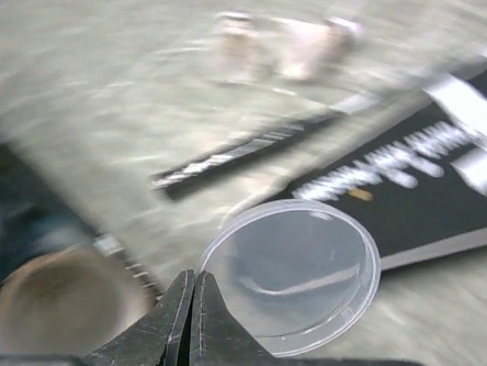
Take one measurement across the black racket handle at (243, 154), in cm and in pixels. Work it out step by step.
Physical span ≈ 21.3 cm
Opposite edges: (161, 189), (344, 112)
Span in the image = √((344 − 161)² + (189 − 112)²) = 199 px
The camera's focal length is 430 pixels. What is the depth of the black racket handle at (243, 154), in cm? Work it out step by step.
Distance = focal length × physical span ÷ span in the image = 430 × 21.3 ÷ 199 = 46.0 cm
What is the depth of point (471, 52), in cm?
40.6
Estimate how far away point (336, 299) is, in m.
0.177
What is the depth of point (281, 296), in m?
0.179
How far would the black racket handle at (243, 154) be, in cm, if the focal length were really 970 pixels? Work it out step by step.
Distance = focal length × physical span ÷ span in the image = 970 × 21.3 ÷ 199 = 103.8 cm
